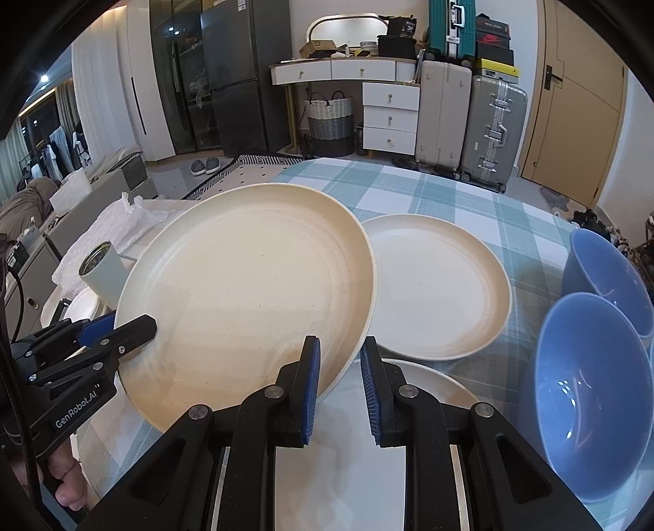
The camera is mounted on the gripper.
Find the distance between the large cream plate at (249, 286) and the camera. 180 mm.
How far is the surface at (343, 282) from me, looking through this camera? 165 mm.
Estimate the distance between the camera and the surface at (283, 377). 88 mm.
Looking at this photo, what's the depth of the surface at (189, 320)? 164 mm.
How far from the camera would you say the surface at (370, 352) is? 103 mm.
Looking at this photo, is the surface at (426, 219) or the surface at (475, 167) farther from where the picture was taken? The surface at (475, 167).
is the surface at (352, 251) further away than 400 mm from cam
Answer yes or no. No.
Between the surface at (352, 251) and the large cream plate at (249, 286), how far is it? 80 mm.
